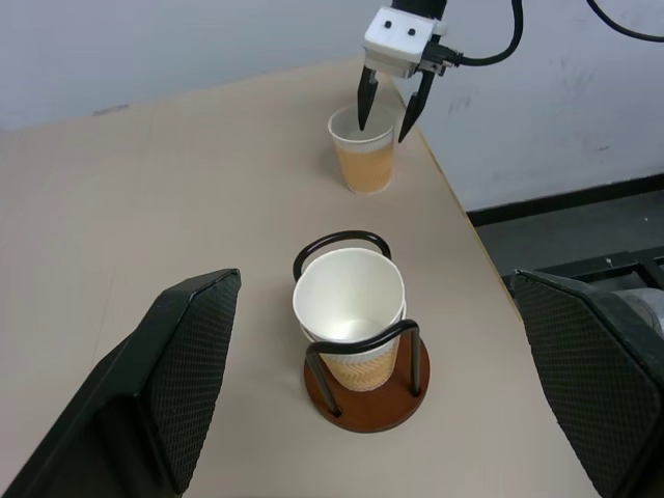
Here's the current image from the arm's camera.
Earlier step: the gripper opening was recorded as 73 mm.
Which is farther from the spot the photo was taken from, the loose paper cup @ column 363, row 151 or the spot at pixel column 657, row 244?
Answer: the spot at pixel column 657, row 244
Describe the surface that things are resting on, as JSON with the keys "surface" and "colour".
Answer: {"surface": "tabletop", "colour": "beige"}
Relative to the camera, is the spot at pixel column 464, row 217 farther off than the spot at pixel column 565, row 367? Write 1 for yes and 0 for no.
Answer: 1
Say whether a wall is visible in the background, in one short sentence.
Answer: Yes, a pale wall is visible in the background.
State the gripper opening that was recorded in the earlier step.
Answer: 73 mm
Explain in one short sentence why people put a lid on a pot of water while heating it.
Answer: A lid traps heat and steam, so the water boils faster.
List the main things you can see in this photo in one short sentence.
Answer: There are paper cups, a round brown holder with dark curved handles, and a second robot gripper with a black cable.
